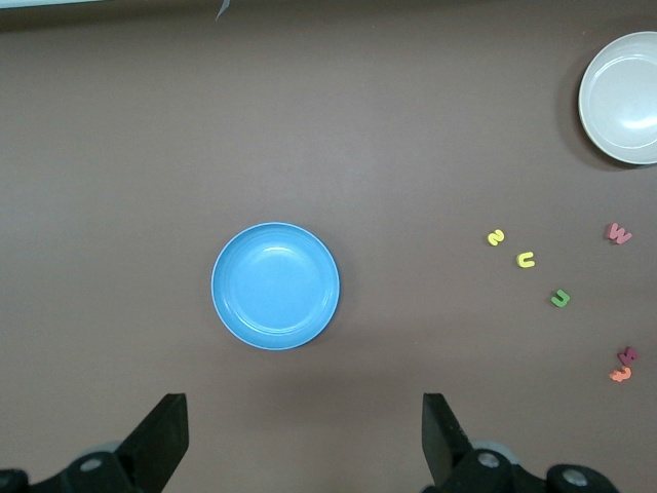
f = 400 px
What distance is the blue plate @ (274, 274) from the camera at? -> roughly 63.0 cm
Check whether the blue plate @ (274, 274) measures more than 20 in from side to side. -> no
